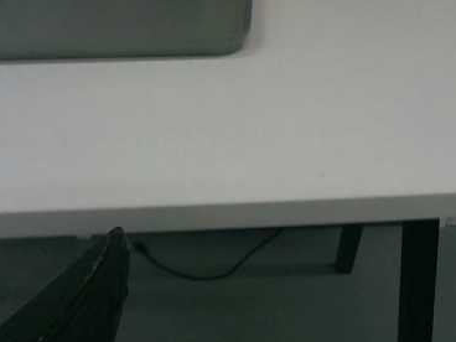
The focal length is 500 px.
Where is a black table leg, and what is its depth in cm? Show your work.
Position in the image: (415, 316)
Edge pixels: (397, 316), (433, 318)
Size in pixels = √((433 - 397)² + (318 - 316)²) = 36 px
Actual size ≈ 4.1 cm
Depth = focal length · actual size / size in pixels = 500 · 4.1 / 36 = 56.9 cm
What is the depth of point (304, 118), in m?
0.373
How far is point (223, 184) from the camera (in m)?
0.301
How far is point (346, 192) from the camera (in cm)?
29.5
